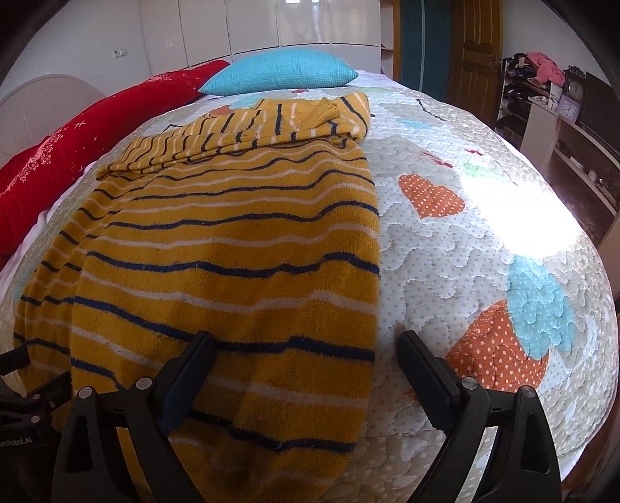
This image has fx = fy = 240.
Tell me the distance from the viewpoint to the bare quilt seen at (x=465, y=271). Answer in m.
Roughly 0.122 m.
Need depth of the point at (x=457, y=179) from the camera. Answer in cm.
Roughly 18.5 cm.
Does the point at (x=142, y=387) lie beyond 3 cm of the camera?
Yes.
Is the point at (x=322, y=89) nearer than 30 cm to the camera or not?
No.
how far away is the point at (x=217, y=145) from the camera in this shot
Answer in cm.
Roughly 22.4 cm.
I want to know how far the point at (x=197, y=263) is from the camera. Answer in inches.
Roughly 5.0 in.
